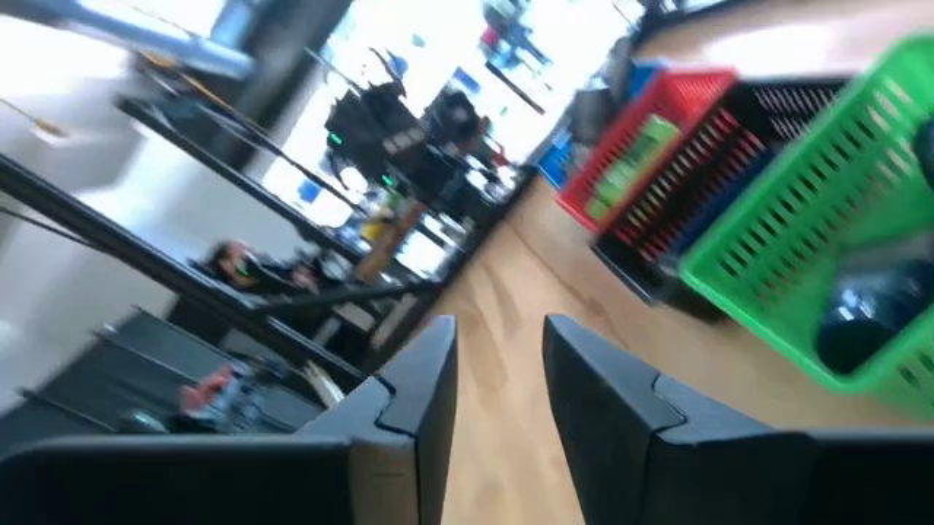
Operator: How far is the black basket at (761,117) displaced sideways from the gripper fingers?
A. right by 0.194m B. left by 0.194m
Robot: A
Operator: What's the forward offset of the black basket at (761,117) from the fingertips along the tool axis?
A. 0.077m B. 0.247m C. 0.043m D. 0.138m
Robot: B
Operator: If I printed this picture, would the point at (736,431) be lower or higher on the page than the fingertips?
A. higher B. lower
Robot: B
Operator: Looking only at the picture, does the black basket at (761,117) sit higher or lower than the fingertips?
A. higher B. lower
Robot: A
